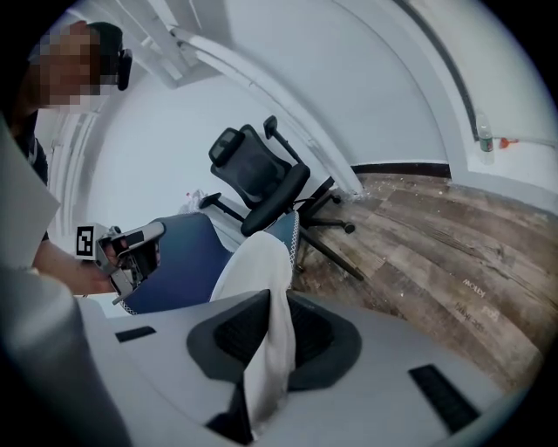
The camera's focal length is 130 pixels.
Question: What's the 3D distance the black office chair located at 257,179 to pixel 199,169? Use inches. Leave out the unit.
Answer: 22.9

